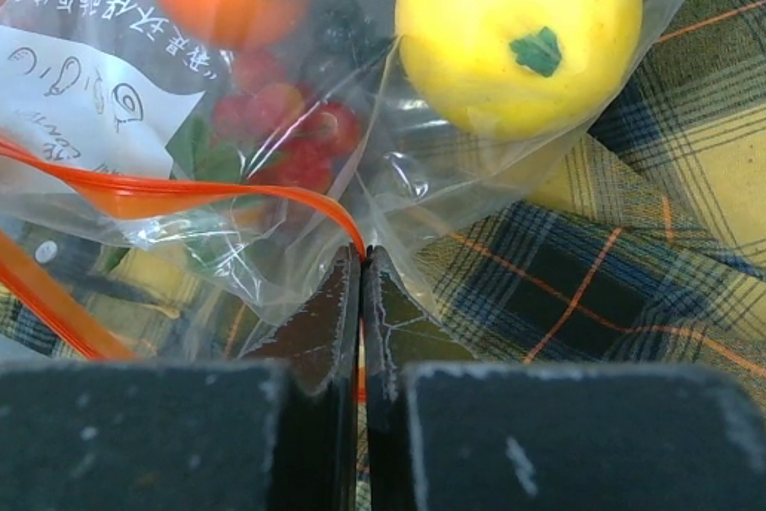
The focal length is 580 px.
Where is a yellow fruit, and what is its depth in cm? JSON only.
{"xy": [520, 3], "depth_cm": 15.9}
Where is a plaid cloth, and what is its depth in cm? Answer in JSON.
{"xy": [682, 238], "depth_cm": 20.0}
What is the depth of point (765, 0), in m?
0.215
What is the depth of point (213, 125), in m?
0.186
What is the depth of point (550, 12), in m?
0.157
